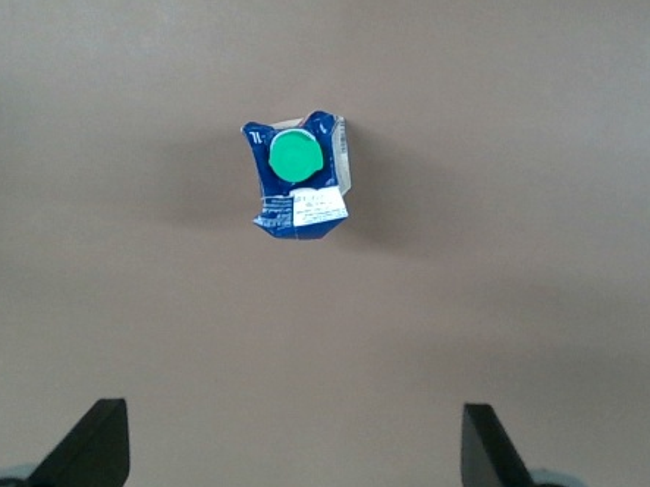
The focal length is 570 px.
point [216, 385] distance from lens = 604 millimeters
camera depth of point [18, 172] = 567 millimeters
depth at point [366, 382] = 595 millimeters
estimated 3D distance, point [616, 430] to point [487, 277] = 216 millimeters
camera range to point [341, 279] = 574 millimeters
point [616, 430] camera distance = 592 millimeters
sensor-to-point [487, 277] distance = 566 millimeters
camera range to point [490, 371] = 586 millimeters
